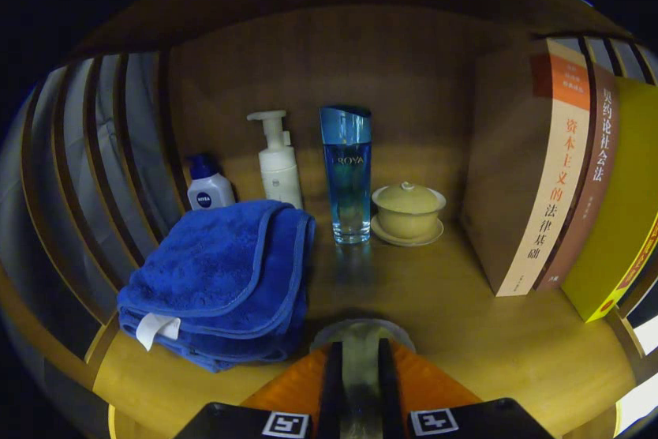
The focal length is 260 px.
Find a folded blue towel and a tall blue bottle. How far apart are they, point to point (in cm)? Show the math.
Folded blue towel: at (222, 283), depth ≈ 17.6 cm
Tall blue bottle: at (345, 175), depth ≈ 28.2 cm
Difference across the image ≈ 15.2 cm
Depth difference = 28.2 - 17.6 = 10.6 cm
Total distance = sqrt(difference across the image^2 + depth difference^2) = sqrt(15.2^2 + 10.6^2) = 18.5 cm
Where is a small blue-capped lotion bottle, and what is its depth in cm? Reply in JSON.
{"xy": [209, 187], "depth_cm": 30.8}
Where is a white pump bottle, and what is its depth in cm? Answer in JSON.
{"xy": [277, 159], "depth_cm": 29.5}
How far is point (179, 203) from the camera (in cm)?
34.7
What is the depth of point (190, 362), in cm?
17.6
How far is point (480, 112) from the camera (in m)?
0.258
